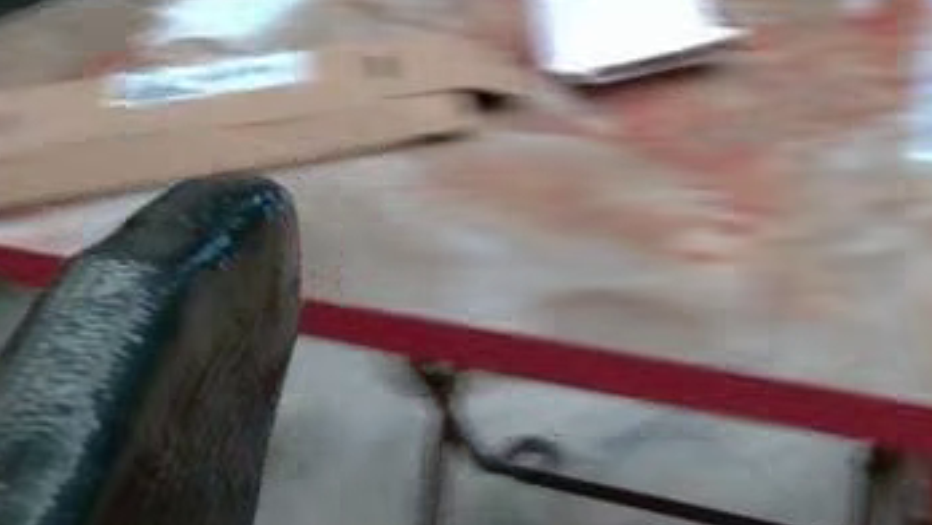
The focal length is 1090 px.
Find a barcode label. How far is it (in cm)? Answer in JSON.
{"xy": [175, 84], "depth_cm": 56.6}
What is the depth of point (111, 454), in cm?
6.0
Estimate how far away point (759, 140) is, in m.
0.460
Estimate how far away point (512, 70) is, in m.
0.558
